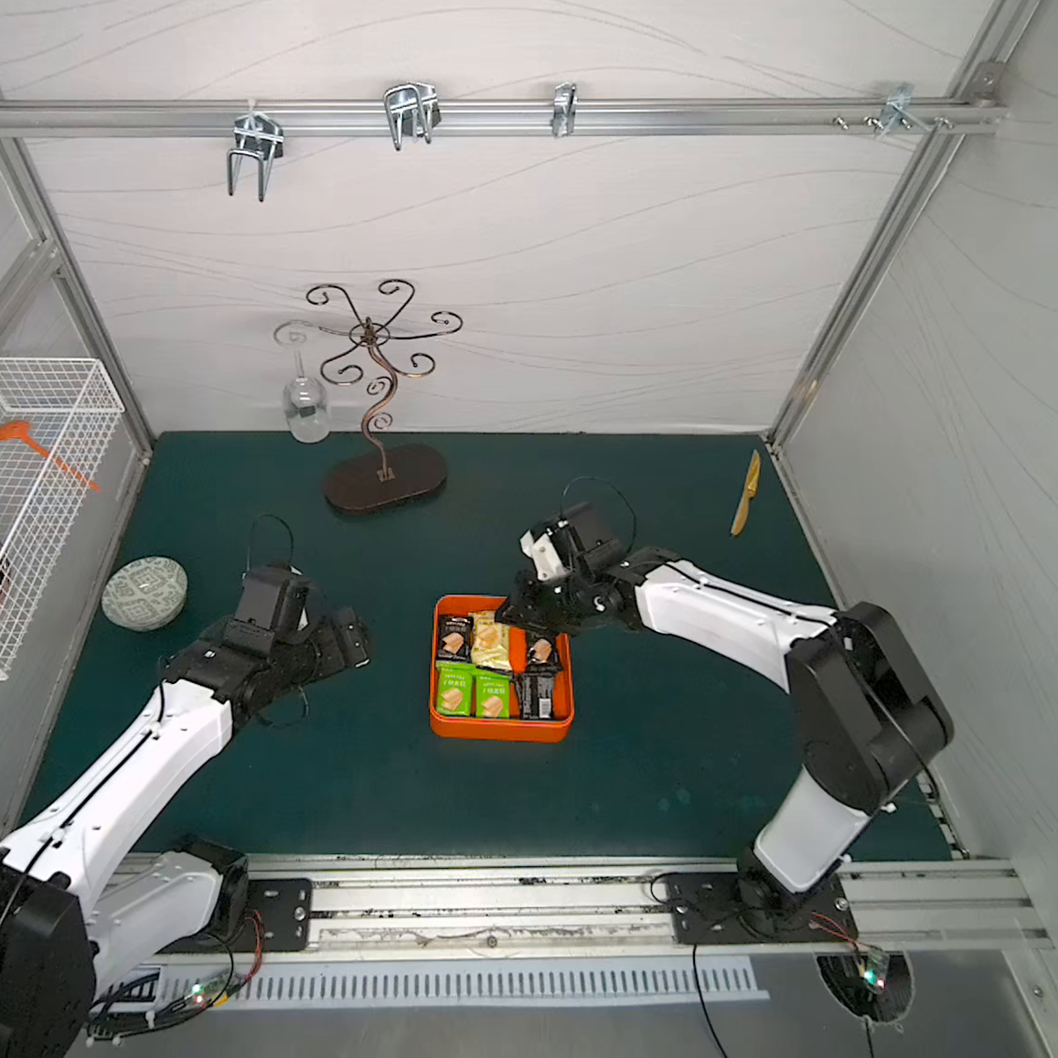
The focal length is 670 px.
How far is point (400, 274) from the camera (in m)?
1.026
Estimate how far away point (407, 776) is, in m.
0.853
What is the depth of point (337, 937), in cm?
74.1
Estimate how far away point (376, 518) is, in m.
1.126
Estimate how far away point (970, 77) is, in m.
0.797
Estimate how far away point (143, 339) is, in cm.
109.1
